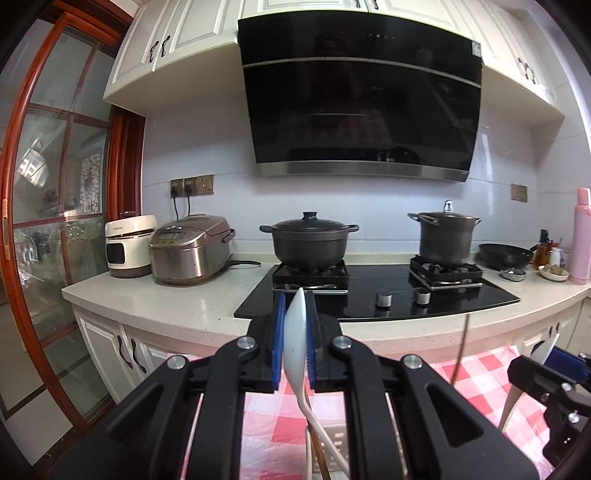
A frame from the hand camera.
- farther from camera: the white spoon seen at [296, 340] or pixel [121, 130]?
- Pixel [121, 130]
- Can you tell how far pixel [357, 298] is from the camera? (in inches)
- 22.5 inches
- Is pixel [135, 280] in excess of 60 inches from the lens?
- Nope
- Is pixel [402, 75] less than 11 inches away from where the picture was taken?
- Nope
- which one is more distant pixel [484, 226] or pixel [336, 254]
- Pixel [484, 226]
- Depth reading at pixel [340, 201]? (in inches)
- 37.0 inches
